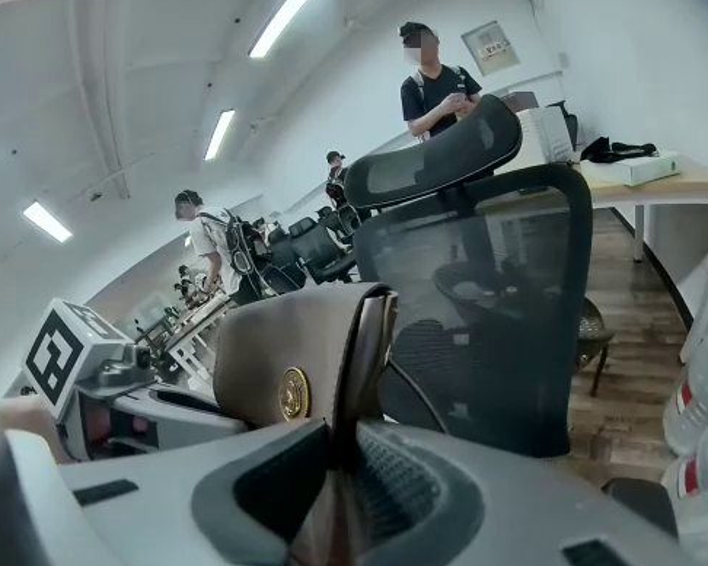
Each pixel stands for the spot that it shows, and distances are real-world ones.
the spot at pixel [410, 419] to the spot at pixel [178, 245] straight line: 548.1 cm
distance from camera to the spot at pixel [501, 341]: 35.1 cm
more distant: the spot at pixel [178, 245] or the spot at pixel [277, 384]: The spot at pixel [178, 245]
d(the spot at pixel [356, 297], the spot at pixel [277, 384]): 7.3 cm
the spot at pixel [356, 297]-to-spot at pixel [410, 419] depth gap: 37.5 cm
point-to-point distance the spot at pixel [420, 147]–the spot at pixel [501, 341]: 40.5 cm
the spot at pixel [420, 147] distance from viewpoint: 41.3 cm
